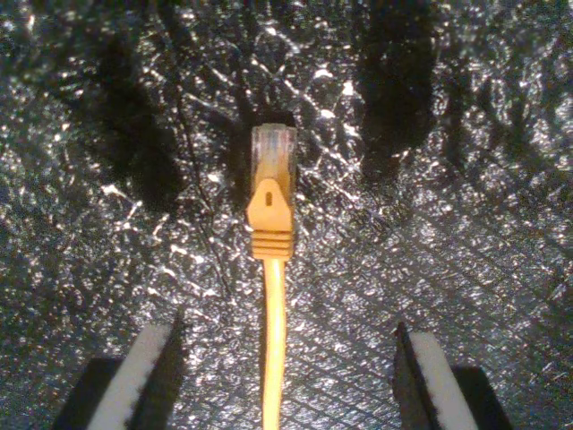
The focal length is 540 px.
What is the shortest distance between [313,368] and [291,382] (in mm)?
11

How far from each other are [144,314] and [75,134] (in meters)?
0.07

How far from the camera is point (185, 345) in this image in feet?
0.63

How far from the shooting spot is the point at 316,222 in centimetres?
17.0

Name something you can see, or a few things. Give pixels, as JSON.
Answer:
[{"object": "cable", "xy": [275, 296]}]

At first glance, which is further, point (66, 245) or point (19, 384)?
point (19, 384)

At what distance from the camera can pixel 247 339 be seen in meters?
0.20

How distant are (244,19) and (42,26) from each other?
0.153ft

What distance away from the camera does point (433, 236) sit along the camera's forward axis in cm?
17.7

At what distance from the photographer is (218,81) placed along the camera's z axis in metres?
0.14

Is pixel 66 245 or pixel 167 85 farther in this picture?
pixel 66 245

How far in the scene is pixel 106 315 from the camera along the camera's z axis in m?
0.18

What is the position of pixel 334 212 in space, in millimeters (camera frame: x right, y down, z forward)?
(13, 0, 168)

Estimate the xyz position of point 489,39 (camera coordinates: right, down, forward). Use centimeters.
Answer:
(5.0, -4.4, 14.0)

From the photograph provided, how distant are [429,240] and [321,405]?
84mm

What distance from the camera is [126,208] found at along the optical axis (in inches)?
6.25

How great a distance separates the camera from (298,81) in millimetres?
143

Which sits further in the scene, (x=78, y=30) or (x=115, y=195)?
(x=115, y=195)
